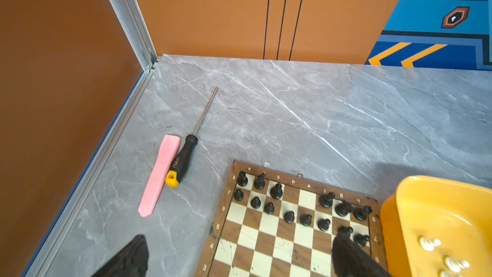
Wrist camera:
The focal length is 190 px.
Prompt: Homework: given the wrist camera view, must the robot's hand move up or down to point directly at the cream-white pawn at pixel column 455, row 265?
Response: down

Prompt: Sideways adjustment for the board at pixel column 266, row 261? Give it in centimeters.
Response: 3.6 to the right

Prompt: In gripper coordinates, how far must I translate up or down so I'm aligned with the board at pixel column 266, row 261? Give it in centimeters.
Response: 17.3 down

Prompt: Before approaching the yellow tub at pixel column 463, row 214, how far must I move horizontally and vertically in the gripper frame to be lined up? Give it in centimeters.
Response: 34.2 to the right / 14.5 down

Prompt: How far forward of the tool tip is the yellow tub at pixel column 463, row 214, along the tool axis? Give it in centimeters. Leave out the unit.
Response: 14.7

